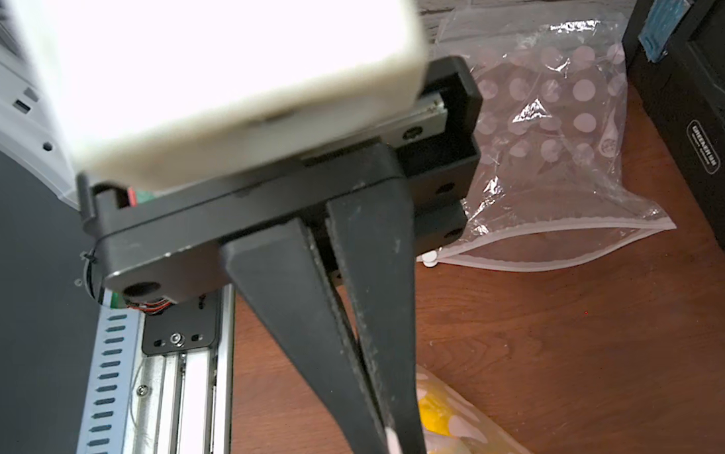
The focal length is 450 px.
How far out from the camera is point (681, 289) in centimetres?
42.5

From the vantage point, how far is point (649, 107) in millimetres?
525

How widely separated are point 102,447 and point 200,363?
0.328 ft

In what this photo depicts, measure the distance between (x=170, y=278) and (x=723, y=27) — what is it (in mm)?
526

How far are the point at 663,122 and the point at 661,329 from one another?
9.51 inches

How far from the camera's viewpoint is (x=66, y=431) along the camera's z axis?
432 millimetres

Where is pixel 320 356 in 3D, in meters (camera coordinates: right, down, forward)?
(-0.009, 0.029, 0.109)

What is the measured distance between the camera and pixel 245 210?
0.109 m

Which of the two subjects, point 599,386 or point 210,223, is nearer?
point 210,223

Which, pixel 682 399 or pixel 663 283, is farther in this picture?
pixel 663 283

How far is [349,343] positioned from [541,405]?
352mm

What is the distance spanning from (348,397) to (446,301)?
354 mm

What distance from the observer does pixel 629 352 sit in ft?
1.321

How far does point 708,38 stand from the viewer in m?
0.420

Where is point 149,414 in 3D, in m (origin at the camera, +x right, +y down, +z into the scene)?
(-0.190, 0.161, 0.429)

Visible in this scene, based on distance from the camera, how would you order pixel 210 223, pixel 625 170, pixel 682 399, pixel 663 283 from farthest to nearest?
pixel 625 170
pixel 663 283
pixel 682 399
pixel 210 223

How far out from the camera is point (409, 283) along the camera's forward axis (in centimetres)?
11.2

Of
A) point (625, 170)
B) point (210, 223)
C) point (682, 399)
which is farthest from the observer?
point (625, 170)

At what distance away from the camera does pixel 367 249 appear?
0.112 meters

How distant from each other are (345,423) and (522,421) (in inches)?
13.38

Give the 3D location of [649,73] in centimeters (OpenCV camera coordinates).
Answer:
(35.3, -17.6, 51.4)

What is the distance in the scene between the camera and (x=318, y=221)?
0.117 m

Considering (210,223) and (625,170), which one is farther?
(625,170)
